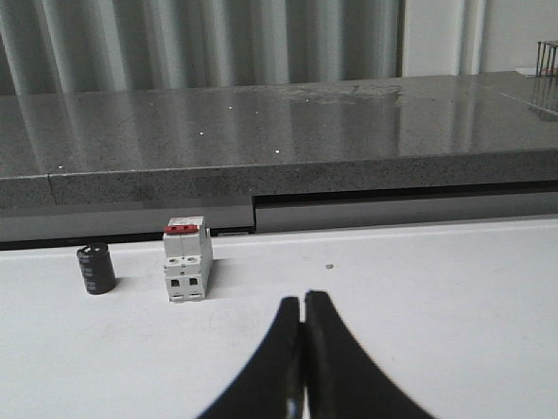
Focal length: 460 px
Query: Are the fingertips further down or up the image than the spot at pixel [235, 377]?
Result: up
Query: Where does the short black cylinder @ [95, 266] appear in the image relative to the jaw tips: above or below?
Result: above
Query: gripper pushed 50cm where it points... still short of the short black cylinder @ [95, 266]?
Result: no
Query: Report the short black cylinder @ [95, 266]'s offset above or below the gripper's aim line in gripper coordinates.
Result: 15.4cm down
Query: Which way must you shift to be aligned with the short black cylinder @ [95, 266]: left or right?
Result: left
